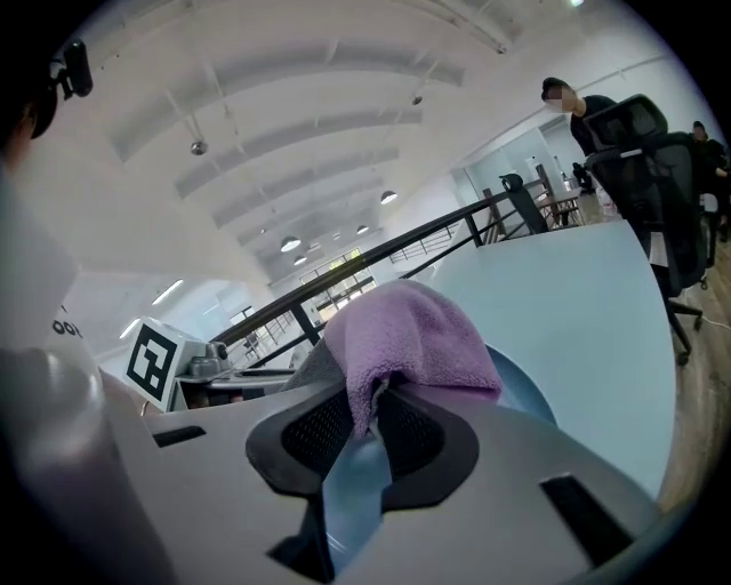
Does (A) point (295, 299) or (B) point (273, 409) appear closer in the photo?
(B) point (273, 409)

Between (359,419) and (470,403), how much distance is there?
0.065 m

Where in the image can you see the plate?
(356, 494)

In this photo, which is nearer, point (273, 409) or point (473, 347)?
point (273, 409)

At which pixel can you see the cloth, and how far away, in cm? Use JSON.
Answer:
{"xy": [406, 337], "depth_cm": 9.6}

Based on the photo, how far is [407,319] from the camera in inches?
3.98

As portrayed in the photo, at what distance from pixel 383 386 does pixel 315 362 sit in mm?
46

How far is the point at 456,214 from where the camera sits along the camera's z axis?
3.628ft

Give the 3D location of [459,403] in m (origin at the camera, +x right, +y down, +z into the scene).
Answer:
(0.043, 0.053, 0.068)

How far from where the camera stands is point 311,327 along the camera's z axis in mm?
854

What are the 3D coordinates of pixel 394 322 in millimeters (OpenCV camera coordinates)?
(15, 17, 99)

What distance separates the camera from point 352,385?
0.281ft

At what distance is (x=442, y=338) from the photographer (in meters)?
0.101

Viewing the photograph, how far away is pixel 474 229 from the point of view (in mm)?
1157

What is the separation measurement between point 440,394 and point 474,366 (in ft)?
0.118

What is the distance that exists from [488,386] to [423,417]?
5.9cm

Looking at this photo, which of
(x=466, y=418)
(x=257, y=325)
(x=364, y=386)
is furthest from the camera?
(x=257, y=325)

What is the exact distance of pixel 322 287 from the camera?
85.8cm

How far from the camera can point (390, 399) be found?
8.8 cm
